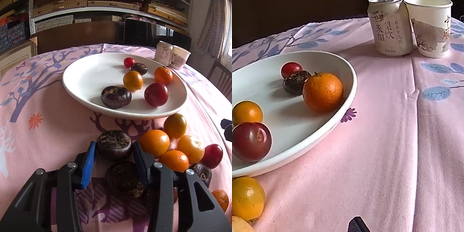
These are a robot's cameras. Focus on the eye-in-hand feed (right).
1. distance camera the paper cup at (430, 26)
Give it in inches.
11.7 in or so.
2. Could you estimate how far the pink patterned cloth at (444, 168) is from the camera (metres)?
0.181 m.
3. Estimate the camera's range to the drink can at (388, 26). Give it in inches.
The drink can at (388, 26) sits about 12.9 in away.
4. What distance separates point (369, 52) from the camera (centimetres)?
That's 38.3 cm.
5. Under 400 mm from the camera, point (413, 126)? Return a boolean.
true
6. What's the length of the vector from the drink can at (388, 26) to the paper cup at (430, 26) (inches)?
I'd say 2.6 in.
